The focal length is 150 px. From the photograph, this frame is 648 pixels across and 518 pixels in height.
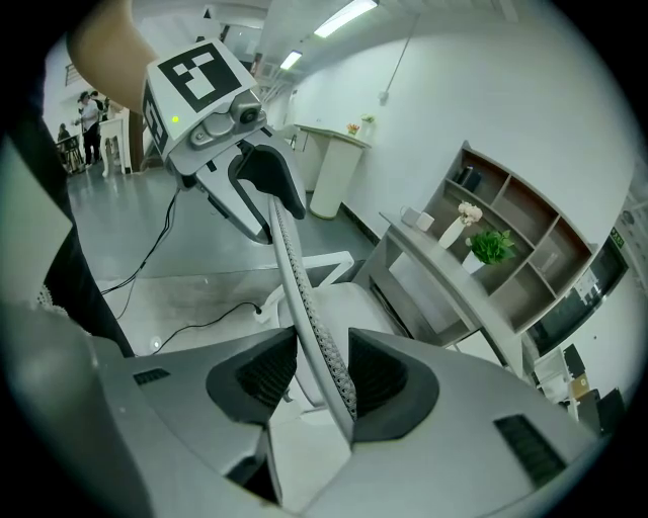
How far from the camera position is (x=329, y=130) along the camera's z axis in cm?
100.2

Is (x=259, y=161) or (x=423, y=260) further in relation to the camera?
(x=423, y=260)

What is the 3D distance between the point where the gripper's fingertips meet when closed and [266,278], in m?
0.82

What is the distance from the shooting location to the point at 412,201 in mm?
1033

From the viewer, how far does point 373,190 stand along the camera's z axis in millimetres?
1351

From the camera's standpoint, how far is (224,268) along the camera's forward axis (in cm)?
72.1

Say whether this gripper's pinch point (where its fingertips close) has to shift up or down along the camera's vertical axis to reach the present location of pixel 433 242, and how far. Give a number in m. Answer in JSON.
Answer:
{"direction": "up", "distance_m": 0.131}

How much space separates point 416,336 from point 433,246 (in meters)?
0.55

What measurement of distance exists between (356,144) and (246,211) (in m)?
1.31

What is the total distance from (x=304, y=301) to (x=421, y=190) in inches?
48.03

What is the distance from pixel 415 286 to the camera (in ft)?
3.30

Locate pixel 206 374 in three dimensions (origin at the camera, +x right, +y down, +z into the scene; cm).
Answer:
(-4.5, 4.5, 4.0)

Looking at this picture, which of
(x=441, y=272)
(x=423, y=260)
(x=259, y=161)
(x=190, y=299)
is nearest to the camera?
(x=259, y=161)

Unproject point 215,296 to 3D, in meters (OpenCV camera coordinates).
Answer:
(-0.632, 0.237, 0.756)

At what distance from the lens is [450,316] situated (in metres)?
0.79

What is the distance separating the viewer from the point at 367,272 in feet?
3.45

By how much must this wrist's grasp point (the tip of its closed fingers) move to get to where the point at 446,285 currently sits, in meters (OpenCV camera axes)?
(0.514, 0.071, 0.424)

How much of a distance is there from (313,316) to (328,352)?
28mm

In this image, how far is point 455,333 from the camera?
0.56 m

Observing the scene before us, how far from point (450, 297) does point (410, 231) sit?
0.38m

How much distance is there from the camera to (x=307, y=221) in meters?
1.35

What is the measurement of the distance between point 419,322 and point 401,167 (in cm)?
117.2

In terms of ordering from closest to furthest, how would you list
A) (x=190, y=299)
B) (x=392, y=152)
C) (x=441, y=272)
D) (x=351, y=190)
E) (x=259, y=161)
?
(x=259, y=161) < (x=441, y=272) < (x=190, y=299) < (x=392, y=152) < (x=351, y=190)

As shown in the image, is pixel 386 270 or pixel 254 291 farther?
pixel 386 270

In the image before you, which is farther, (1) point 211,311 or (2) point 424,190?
(2) point 424,190

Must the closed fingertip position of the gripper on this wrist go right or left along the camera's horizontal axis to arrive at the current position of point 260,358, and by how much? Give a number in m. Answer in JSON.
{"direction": "left", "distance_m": 0.024}

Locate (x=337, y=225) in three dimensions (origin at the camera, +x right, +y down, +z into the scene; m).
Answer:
(0.129, -0.302, 1.461)
